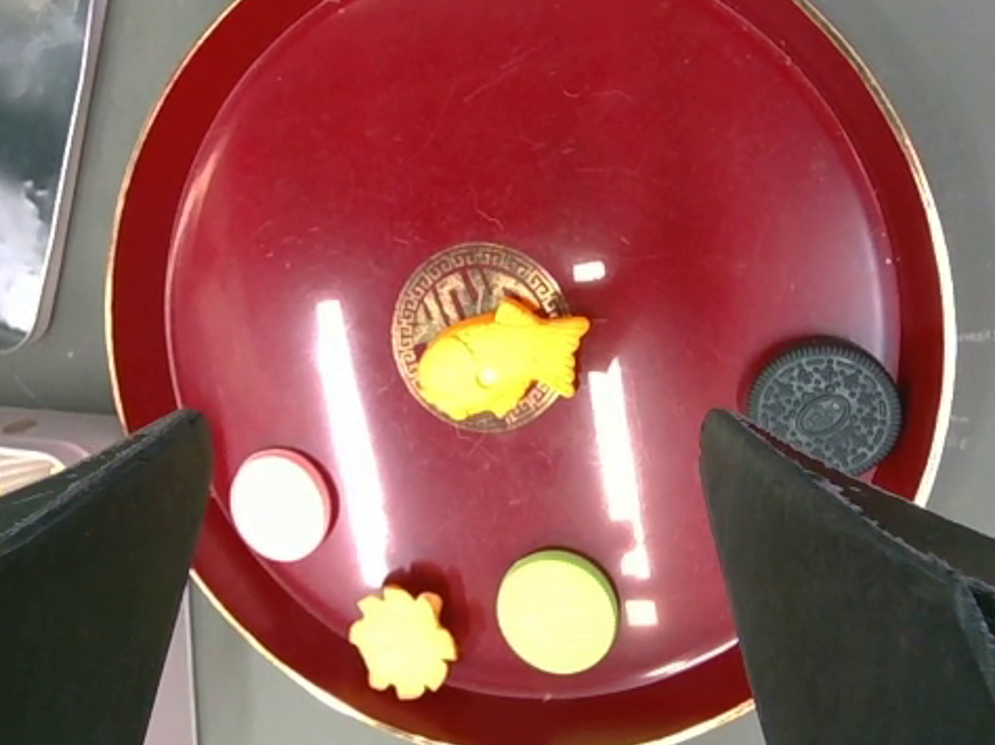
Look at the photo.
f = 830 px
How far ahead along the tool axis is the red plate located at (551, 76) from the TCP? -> Approx. 0.166 m.
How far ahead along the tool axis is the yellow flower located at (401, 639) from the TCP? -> Approx. 0.026 m.
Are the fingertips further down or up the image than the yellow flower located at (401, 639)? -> Up.
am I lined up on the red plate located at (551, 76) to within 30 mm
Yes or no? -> No.
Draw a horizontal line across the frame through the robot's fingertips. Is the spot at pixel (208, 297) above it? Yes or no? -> Yes.
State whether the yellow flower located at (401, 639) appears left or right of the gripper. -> Left.
